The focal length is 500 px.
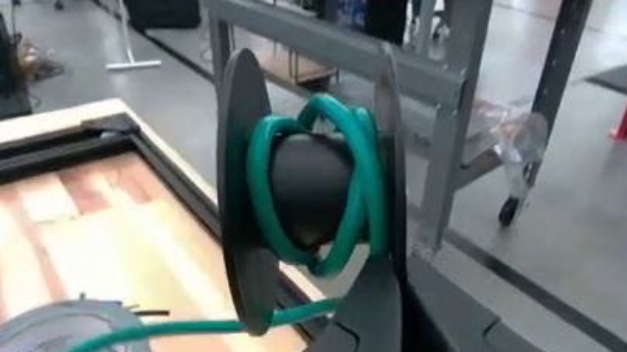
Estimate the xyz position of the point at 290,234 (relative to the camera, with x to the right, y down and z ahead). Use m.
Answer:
(-0.005, 0.015, 0.127)

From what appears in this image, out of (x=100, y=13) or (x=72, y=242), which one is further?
(x=100, y=13)

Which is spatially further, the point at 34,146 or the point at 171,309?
the point at 34,146

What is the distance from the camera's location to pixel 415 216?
2012 millimetres

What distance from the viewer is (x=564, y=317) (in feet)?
5.020

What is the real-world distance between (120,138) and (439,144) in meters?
0.920

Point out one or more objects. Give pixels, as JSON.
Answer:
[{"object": "teal cord", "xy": [318, 174]}]

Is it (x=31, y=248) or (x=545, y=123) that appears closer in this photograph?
(x=31, y=248)

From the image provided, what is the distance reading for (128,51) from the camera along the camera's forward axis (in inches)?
135.96

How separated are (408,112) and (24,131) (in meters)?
1.159

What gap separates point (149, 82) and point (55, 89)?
524 mm

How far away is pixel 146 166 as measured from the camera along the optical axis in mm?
660

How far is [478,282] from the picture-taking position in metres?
1.653

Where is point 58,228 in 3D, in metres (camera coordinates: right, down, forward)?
(-0.271, 0.057, 0.547)

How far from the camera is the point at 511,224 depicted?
1.966 m

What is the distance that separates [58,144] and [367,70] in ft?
3.316

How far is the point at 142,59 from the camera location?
11.665 feet

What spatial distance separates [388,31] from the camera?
3604mm
